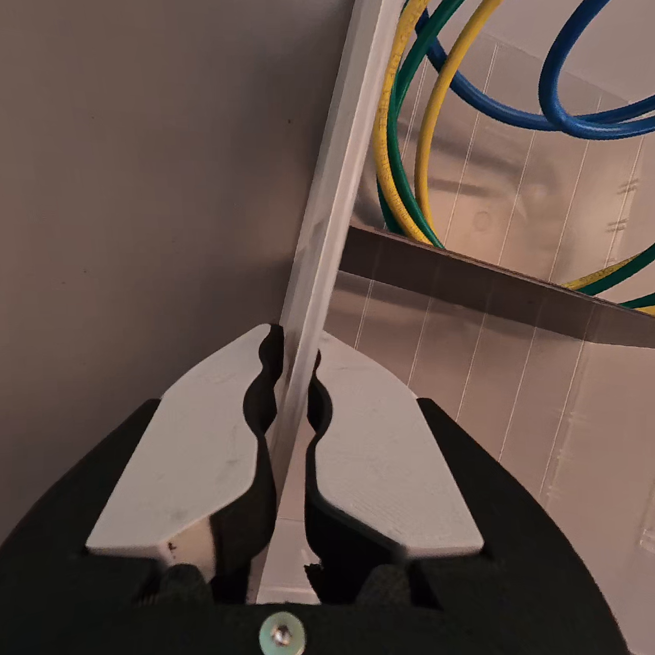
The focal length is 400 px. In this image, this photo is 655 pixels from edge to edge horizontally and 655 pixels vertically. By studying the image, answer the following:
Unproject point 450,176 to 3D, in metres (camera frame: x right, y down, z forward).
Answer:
(0.056, -0.069, 0.202)

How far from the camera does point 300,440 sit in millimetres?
199

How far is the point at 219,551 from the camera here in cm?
6.4

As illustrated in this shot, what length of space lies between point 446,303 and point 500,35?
0.400ft

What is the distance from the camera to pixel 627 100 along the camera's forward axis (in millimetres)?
218

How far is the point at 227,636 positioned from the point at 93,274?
166 mm

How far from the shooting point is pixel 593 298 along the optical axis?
0.489 ft

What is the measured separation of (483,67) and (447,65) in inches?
2.56

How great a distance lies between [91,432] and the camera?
171mm

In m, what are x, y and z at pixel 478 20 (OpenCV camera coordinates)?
(0.047, -0.097, 0.143)

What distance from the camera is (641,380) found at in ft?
0.811

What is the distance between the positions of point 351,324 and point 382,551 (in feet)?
0.473

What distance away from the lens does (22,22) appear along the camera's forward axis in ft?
0.524

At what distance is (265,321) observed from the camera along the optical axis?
7.62 inches

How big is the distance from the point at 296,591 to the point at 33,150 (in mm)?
235

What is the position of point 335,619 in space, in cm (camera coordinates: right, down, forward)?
(0.1, 3.8, 4.9)

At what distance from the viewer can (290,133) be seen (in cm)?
19.4

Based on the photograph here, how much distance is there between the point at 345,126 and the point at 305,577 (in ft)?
0.656
